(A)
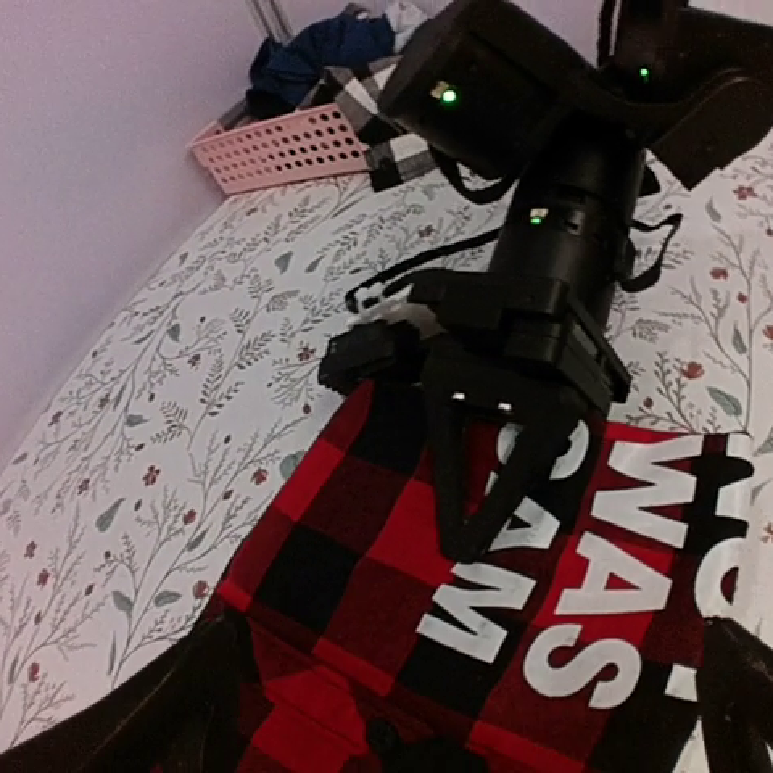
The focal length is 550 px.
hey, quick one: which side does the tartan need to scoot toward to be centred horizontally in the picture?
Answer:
left
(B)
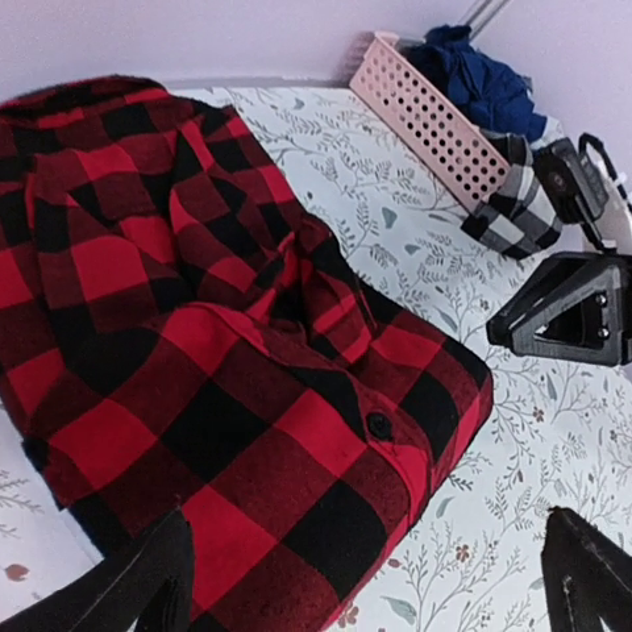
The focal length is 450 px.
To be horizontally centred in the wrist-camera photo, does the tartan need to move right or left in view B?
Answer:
right
